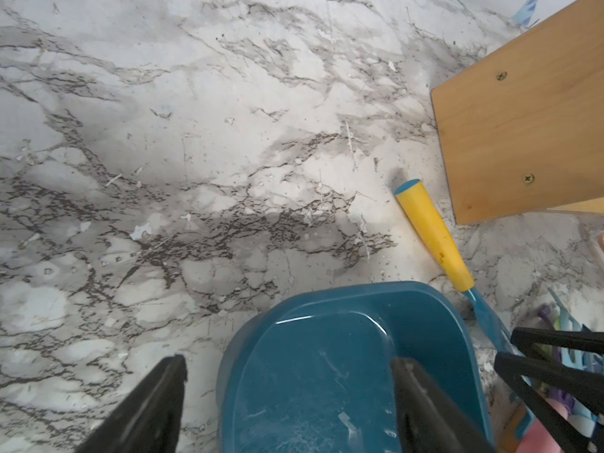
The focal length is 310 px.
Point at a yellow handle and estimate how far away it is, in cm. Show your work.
Pixel: (411, 195)
Endpoints: (405, 183), (465, 291)
Size in pixels = √((465 - 405)² + (291 - 183)²) = 124 px
True size ≈ 10.8 cm
Depth = focal length · true size / size in pixels = 310 · 10.8 / 124 = 27.0 cm
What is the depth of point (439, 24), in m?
0.402
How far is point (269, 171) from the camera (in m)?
0.241
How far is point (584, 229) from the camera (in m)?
0.439
